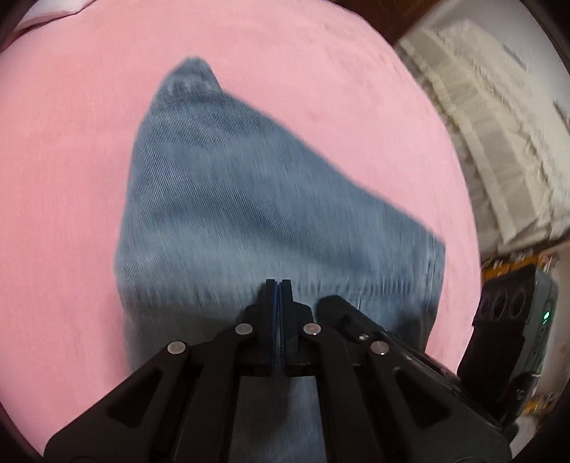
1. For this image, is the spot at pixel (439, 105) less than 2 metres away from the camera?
Yep.
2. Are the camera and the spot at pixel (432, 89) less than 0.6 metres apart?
Nope.
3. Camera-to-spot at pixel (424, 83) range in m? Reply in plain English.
It's about 1.134 metres away.
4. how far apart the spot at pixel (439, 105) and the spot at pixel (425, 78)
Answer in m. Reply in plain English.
They're about 0.335 metres apart.
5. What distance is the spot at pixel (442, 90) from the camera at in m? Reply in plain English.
1.004 metres or so.
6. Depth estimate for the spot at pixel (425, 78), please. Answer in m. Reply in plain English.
The spot at pixel (425, 78) sits about 1.127 metres away.
